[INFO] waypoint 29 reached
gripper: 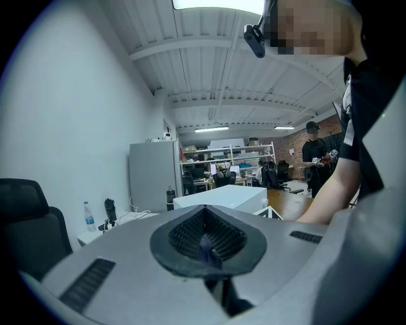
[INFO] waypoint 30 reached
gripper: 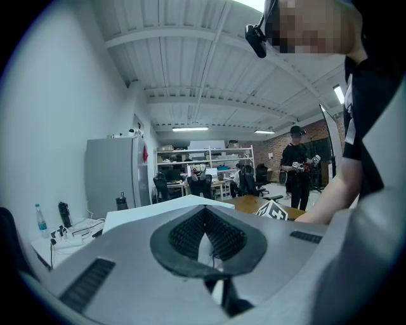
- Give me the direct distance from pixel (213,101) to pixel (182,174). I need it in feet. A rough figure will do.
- Approx. 8 ft.
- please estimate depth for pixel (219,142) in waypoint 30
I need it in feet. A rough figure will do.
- Approx. 14 ft.
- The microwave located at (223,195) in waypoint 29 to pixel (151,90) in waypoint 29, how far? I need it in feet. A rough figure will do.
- Approx. 8 ft.
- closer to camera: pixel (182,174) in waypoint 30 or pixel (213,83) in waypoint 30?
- Pixel (213,83) in waypoint 30.
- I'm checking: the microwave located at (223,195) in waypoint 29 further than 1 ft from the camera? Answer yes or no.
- Yes.
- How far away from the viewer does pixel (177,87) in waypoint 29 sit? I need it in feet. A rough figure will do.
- Approx. 6 ft.
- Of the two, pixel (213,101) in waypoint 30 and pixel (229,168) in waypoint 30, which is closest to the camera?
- Pixel (213,101) in waypoint 30.
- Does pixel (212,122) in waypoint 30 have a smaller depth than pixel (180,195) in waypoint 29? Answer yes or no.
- No.
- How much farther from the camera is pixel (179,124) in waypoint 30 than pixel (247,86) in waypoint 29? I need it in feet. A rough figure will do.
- 6 ft.
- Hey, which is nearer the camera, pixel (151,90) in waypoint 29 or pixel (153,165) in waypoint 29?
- Pixel (153,165) in waypoint 29.
